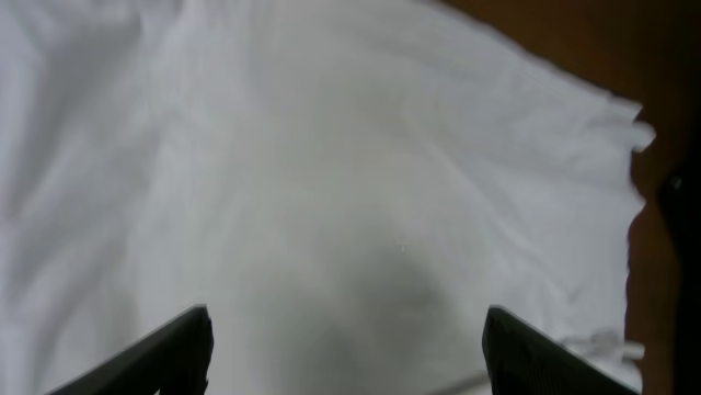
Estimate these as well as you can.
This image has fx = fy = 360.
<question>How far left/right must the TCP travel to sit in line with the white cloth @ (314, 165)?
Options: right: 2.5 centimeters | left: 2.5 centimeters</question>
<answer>left: 2.5 centimeters</answer>
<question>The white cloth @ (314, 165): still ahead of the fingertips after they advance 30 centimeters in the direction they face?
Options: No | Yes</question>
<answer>No</answer>
